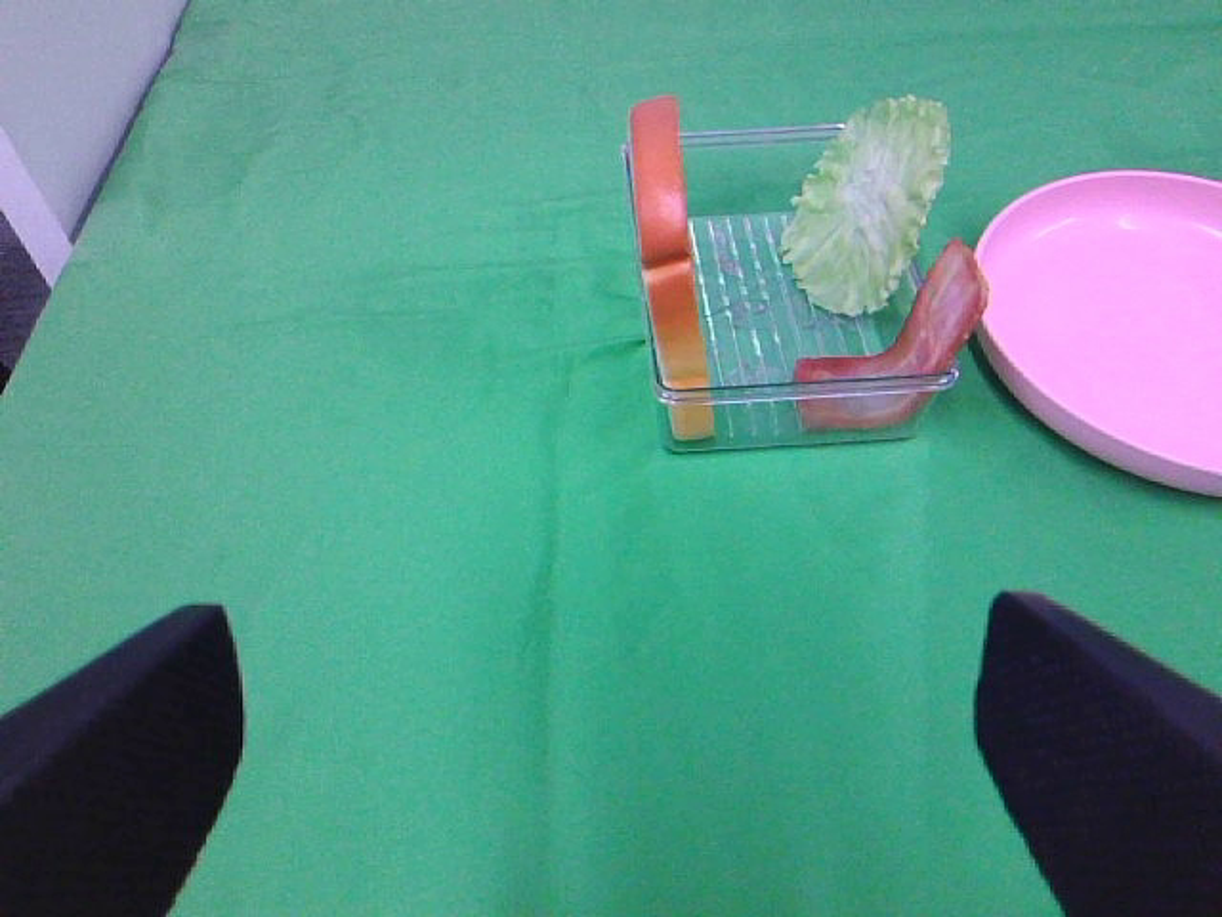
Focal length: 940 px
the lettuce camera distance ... 498 millimeters.
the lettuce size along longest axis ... 108 millimeters.
